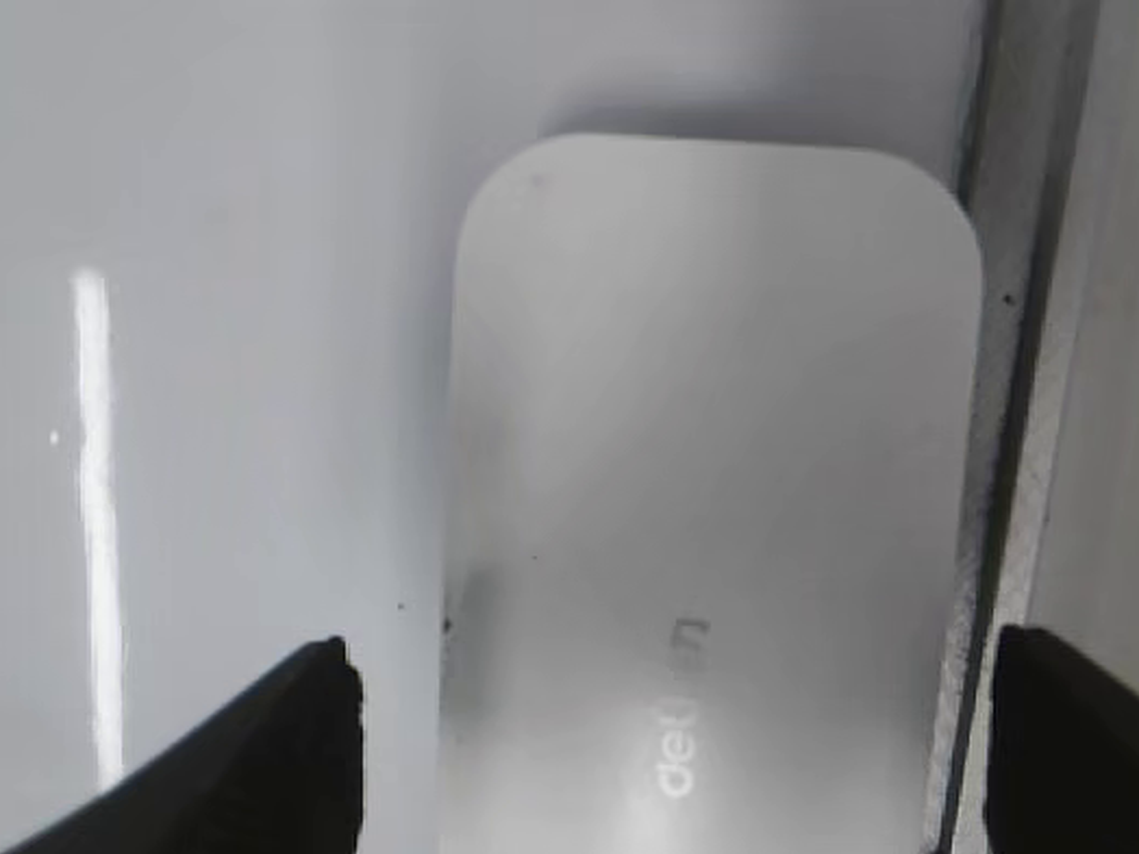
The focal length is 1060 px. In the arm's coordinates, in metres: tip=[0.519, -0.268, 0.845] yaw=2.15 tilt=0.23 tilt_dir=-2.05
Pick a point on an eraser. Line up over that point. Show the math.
Eraser: pixel (709, 587)
Spot straight below the gripper: (683, 647)
Offset right in the image ~ 0.004 m
Offset up in the image ~ 0.007 m
Image right, in the arm's axes = (cos(yaw), sin(yaw)) = (cos(2.15), sin(2.15)) = (-0.547, 0.837)
Image up, in the arm's axes = (-sin(yaw), cos(yaw)) = (-0.837, -0.547)
Move = offset right * image right + offset up * image up = 0.004 * (-0.547, 0.837) + 0.007 * (-0.837, -0.547) = (-0.008, 0.000) m
New position = tip + move = (0.519, -0.268) + (-0.008, 0.000) = (0.511, -0.268) m
Distance to move = sqrt((-0.008)**2 + 0.000**2) = 0.008 m
Lined up already (within 0.02 m)? 0.008 < 0.02, so yes
